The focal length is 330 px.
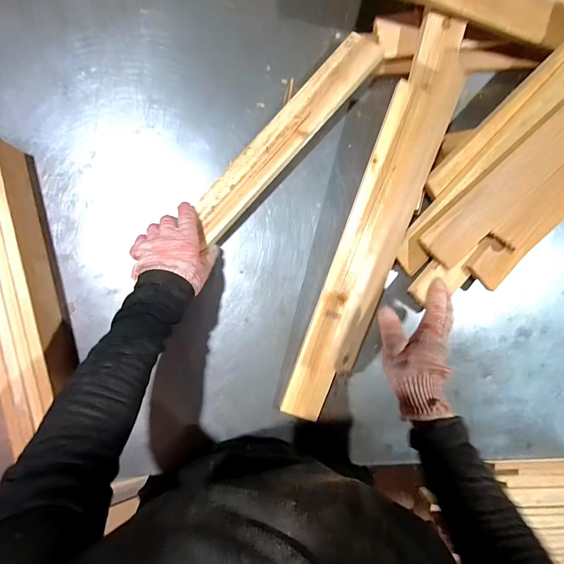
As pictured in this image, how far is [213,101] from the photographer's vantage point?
19.17 inches

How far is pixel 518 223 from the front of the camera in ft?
1.519

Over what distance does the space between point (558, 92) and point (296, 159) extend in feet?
1.248

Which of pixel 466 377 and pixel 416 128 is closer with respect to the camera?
pixel 416 128

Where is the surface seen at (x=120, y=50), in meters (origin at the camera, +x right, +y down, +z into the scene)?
(-0.233, -0.334, 0.470)

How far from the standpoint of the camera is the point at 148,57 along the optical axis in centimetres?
47.1

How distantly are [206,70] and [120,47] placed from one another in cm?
12.4

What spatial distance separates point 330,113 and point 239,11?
0.680 feet

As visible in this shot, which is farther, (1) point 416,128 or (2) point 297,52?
(2) point 297,52

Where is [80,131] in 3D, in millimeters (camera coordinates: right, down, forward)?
(-293, -218, 472)

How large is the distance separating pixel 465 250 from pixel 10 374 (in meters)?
0.623

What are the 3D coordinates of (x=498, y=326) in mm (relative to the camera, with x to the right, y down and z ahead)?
(354, 73, 532)

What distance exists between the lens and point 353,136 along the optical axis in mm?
505

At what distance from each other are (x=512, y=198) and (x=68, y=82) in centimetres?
65.3

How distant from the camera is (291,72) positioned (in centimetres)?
49.7

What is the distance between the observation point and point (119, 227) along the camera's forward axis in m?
0.488

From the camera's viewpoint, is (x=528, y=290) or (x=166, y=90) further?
(x=528, y=290)

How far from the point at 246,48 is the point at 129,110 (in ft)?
0.647

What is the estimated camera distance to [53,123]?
0.469 metres

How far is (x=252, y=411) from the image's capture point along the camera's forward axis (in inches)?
19.54

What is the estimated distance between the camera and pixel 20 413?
1.382ft
